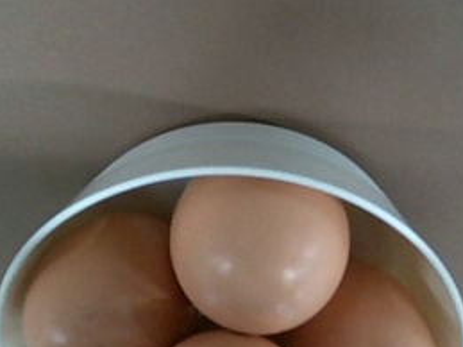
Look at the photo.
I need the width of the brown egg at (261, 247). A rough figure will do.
40 millimeters
